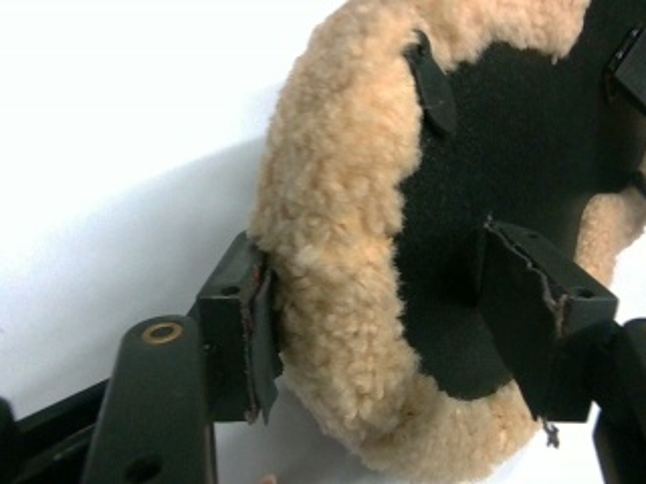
What's the distance from my viewpoint to pixel (582,257)?

16.1 cm.

Find the distance between pixel (45,238) and the camera.

13.0 cm.

Could you estimate how far pixel (374,172) is from the camera?

8.2 cm.

What's the distance to pixel (253,297) from the camera position?

7.8 cm.

need distance pixel (192,220) to pixel (394,138)

8.7 cm.

What's the distance to pixel (192,220) from the camera position?

14.8 cm.

From this vantage point, how far off is pixel (394,138)?

8.3 cm.

